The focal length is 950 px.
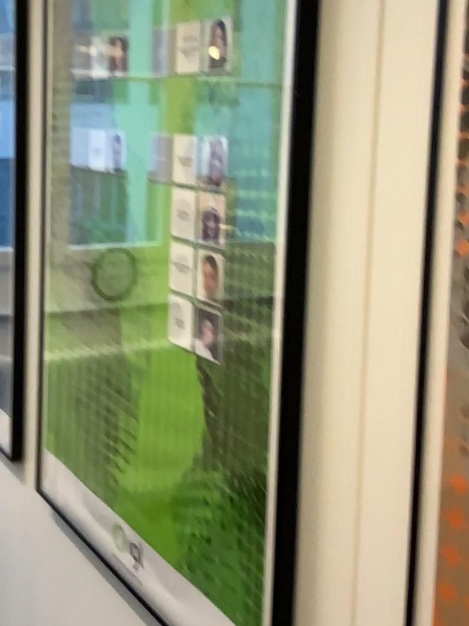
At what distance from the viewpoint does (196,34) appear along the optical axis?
1.36m

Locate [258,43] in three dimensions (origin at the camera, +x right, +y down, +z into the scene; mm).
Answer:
(32, -352, 1219)

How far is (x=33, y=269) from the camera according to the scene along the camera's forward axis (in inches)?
76.4

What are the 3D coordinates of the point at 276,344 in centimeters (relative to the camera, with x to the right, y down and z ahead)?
(5, 4, 125)

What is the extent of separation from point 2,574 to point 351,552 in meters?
1.44

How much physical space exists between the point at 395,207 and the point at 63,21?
98cm

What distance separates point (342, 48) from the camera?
3.70ft

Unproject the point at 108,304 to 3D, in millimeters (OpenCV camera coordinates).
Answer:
(-227, -14, 1699)

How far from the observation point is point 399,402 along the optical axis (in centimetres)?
109

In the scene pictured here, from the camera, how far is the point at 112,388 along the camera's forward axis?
1.71m

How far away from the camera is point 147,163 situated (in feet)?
4.98

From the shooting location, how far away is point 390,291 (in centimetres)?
109

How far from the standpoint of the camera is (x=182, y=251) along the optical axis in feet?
4.68

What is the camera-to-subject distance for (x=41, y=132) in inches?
73.1
